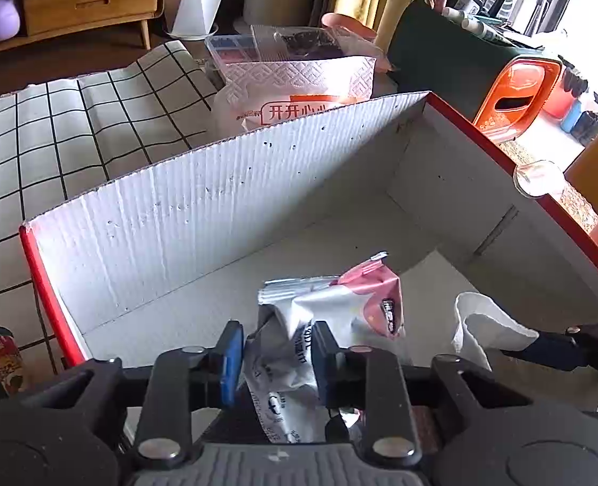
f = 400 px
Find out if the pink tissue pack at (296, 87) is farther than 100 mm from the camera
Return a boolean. true
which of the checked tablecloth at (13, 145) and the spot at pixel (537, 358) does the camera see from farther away the checked tablecloth at (13, 145)
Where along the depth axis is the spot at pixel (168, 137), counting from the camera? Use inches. 12.8 in
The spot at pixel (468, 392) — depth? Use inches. 3.0 in
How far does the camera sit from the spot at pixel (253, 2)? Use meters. 1.427 m
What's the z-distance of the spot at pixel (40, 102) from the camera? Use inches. 13.0 in
